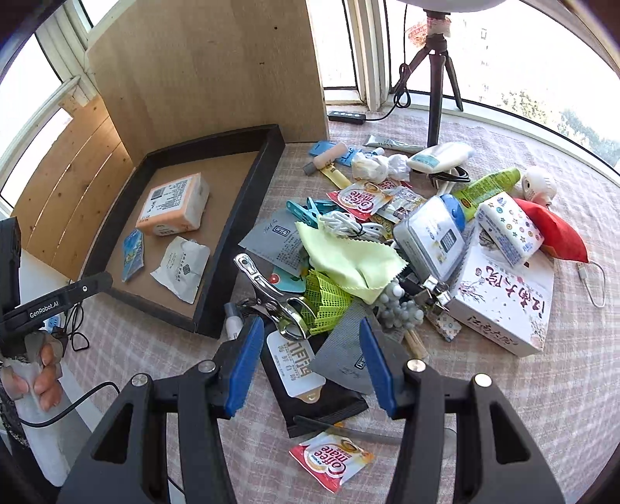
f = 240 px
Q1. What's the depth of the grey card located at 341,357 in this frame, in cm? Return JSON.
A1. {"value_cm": 18.5}

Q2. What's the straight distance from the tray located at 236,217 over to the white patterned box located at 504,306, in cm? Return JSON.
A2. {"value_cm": 30.1}

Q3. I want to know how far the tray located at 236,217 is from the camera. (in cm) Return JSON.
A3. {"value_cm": 26.9}

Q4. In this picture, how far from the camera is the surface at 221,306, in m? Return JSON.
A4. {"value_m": 0.255}

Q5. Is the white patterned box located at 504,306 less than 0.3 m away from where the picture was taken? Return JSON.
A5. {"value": true}

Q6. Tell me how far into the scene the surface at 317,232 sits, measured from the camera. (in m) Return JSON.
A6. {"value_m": 0.210}

